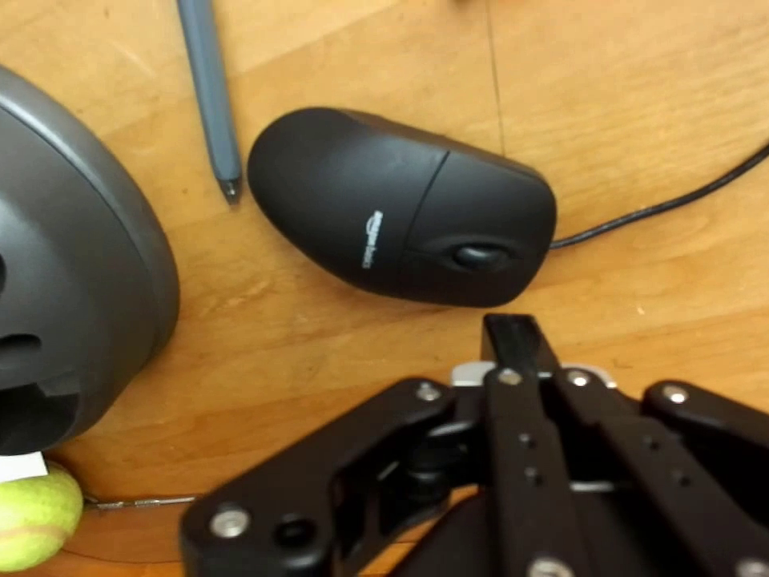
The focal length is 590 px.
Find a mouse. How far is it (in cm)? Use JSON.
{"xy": [396, 211], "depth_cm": 18.2}
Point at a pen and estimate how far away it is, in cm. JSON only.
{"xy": [208, 104], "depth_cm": 19.3}
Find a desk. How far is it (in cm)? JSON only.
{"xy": [725, 336], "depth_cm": 22.5}
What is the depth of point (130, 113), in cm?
21.0
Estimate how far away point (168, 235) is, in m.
0.242
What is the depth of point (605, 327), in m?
0.233
